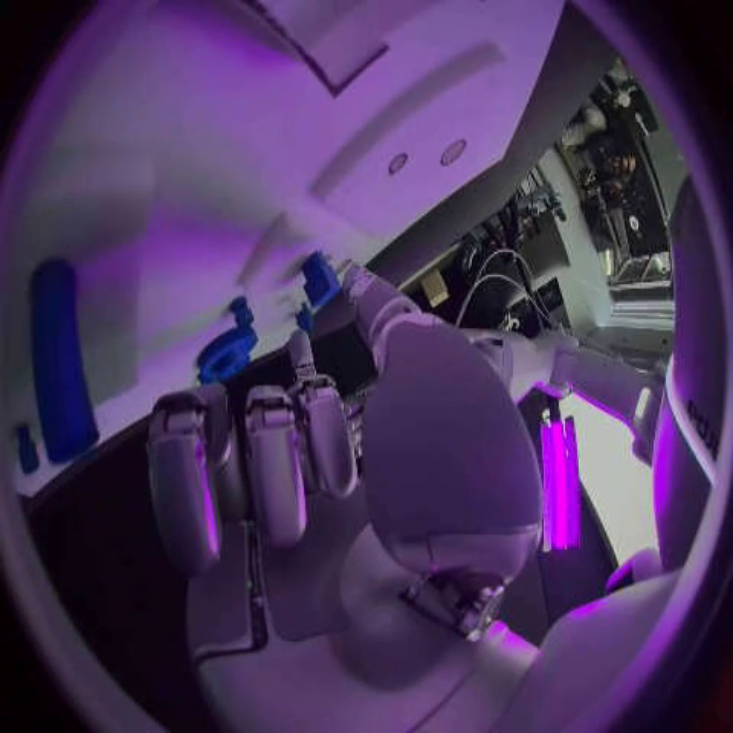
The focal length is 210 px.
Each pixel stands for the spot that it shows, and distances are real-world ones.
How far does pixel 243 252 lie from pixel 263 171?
4.2 cm

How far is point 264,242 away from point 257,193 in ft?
0.103

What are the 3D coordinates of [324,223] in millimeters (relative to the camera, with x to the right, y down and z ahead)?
(-22, -70, 115)

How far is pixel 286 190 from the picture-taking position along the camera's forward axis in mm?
76

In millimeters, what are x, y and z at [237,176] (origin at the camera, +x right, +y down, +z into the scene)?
(-44, -54, 54)

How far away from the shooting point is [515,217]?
0.454 metres

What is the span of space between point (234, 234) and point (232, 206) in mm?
15

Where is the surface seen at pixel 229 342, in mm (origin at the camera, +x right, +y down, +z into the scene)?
(-113, -16, 158)

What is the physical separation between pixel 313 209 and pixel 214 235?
0.053 m

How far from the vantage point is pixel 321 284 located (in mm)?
133

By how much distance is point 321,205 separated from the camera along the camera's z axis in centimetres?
9.9

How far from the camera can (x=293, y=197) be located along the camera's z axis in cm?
8.2

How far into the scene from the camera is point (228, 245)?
80 mm

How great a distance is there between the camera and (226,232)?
73 millimetres

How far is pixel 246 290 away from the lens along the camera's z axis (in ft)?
0.418

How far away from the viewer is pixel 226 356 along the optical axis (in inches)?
6.91
